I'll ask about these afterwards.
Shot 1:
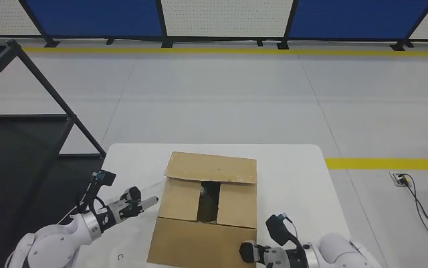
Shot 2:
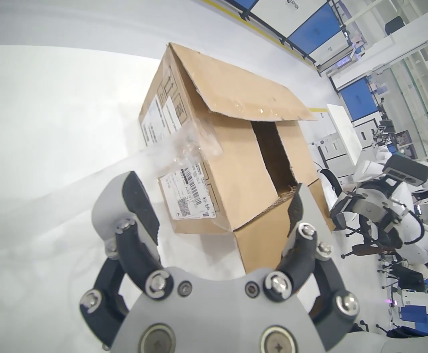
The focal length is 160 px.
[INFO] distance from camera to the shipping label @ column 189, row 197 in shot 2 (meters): 0.216
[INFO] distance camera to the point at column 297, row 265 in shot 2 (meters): 0.067
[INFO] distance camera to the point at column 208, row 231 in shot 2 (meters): 0.206
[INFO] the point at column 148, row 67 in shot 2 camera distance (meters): 0.350
